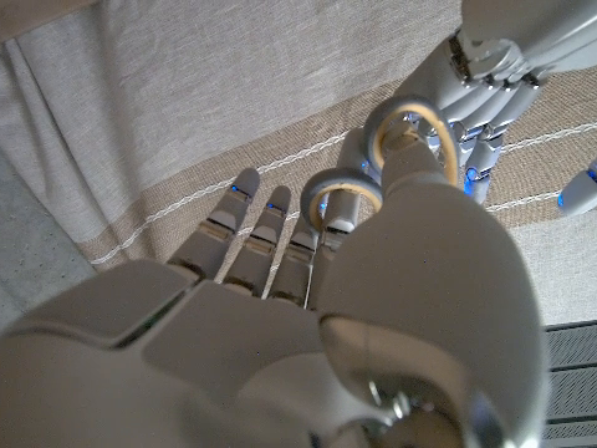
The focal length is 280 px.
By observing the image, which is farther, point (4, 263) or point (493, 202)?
point (4, 263)

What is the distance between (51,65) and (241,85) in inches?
13.39

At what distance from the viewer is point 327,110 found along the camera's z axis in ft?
1.637

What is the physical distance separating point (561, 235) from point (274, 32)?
0.649m

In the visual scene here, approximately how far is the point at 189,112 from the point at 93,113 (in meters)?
0.191

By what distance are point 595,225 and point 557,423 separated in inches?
39.45

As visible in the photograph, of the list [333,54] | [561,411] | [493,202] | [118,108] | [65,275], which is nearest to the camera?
[333,54]

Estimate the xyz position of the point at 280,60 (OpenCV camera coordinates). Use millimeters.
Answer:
(-27, -253, 479)

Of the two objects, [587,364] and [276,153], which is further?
[587,364]

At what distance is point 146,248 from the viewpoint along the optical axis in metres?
0.714

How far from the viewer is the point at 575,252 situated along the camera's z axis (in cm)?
51.9

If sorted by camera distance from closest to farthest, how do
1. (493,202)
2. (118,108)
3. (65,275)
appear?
(493,202), (118,108), (65,275)

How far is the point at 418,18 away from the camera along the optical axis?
16.38 inches

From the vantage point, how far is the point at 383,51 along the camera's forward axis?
0.443 metres

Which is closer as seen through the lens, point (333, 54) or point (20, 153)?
point (333, 54)

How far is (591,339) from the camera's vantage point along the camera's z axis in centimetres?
110.2

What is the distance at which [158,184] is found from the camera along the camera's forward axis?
622 mm

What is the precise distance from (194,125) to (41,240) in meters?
0.421

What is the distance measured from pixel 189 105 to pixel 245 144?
117mm

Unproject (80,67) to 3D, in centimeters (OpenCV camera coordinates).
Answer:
(-38.7, -25.8, 54.7)

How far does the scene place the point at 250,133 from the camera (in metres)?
0.542

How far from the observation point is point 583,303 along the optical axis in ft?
1.848

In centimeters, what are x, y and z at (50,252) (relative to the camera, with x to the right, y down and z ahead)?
(-54.0, 5.8, 66.4)
